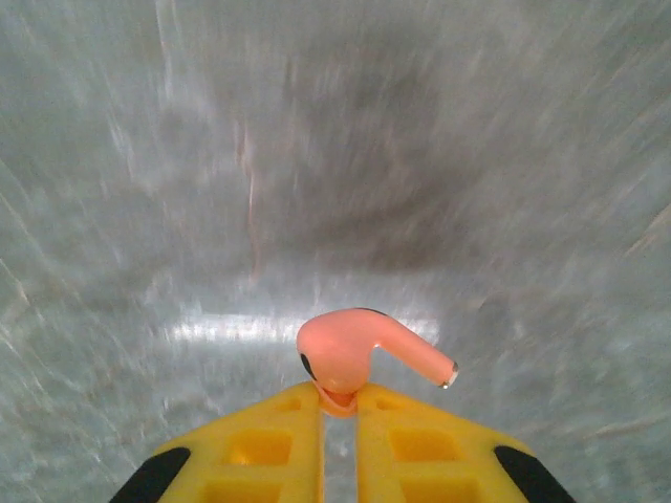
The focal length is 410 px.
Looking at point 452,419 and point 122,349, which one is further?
point 122,349

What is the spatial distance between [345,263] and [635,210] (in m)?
0.077

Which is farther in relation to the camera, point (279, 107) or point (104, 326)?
point (104, 326)

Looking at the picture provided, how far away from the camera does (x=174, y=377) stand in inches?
5.43

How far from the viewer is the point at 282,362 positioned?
5.18 inches

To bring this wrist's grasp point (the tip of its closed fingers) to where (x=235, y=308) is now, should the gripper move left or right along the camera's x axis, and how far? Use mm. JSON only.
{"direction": "left", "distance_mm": 32}

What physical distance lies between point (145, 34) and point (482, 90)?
8.3cm

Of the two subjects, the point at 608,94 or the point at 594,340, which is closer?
the point at 608,94

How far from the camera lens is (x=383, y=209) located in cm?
11.0

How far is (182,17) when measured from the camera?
0.097 m

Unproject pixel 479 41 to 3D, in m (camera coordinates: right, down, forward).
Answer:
(0.032, -0.047, 0.093)

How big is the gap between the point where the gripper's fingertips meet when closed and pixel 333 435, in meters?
0.056

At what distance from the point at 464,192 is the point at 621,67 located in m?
0.044

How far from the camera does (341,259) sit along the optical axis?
4.58 inches

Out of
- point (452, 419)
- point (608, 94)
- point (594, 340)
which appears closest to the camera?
point (452, 419)

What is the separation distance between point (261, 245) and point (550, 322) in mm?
86

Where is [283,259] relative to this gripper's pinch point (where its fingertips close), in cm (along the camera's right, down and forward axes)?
(-1.6, -3.2, 2.5)

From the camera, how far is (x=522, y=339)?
0.121m

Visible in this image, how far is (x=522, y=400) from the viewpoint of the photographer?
0.423 ft

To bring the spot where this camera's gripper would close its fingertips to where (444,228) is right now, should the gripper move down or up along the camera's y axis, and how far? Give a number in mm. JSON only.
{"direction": "up", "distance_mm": 40}

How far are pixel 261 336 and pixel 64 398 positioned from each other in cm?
8.1

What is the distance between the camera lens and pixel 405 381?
0.130m

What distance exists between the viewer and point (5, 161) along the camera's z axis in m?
0.114

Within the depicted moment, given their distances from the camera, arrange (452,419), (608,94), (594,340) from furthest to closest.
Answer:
(594,340), (608,94), (452,419)

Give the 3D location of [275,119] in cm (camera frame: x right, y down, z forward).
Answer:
(-1.6, -3.2, 10.4)

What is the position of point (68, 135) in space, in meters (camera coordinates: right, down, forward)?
(-0.073, -0.030, 0.110)

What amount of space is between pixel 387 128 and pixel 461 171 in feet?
0.072
